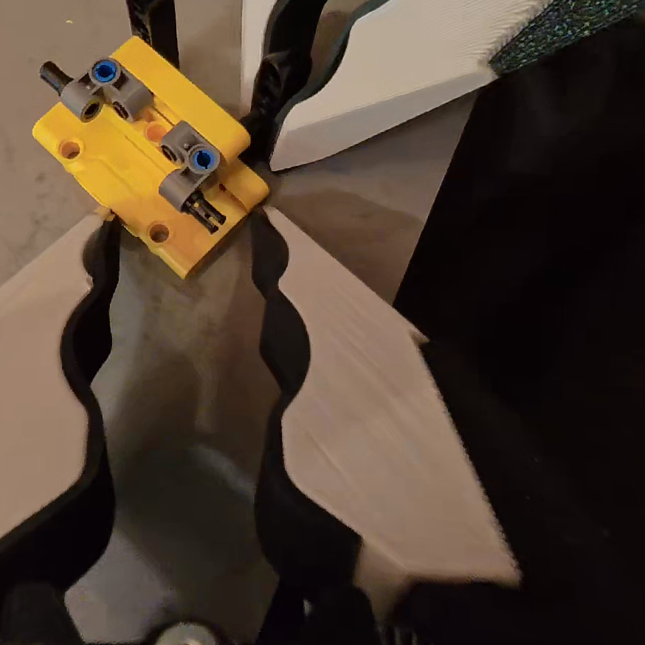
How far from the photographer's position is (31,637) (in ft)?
0.18

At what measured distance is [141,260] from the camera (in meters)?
0.14

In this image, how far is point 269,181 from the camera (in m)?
0.15

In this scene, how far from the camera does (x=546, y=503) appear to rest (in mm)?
79

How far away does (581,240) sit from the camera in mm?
196

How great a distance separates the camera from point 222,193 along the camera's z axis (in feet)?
0.47

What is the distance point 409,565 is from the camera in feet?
0.23

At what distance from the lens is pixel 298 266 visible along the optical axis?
114 millimetres

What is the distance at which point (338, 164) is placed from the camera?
159 millimetres
